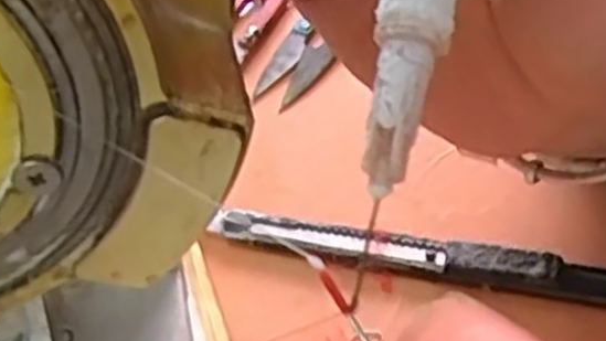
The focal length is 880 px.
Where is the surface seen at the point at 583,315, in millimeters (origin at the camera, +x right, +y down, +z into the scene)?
(78, 40, 247)

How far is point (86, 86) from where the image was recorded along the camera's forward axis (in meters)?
0.112

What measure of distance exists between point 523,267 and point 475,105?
0.263ft

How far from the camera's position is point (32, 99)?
0.112 metres

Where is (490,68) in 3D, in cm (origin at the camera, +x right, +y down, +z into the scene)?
(3.7, -2.0, 17.5)

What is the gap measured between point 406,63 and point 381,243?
0.172 metres

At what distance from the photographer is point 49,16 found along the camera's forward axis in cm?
10.3

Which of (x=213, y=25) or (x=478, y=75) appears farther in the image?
(x=478, y=75)

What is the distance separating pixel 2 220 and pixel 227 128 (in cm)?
3.6

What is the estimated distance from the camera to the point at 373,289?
0.842 feet

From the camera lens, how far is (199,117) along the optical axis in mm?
119

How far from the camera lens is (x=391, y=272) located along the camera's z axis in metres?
0.258

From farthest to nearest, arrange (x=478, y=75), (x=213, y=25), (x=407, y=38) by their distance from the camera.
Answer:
1. (x=478, y=75)
2. (x=213, y=25)
3. (x=407, y=38)

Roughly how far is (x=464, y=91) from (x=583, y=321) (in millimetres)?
98

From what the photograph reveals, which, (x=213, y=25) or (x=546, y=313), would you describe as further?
(x=546, y=313)

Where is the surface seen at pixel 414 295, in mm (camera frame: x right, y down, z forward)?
(32, 36, 254)

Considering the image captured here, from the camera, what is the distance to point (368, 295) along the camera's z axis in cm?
25.6

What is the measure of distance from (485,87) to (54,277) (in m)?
0.093

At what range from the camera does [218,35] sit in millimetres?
134

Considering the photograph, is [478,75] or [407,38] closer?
[407,38]

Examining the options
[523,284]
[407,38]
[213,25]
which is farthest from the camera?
[523,284]

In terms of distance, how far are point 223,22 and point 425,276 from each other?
14.2cm

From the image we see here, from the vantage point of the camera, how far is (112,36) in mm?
107
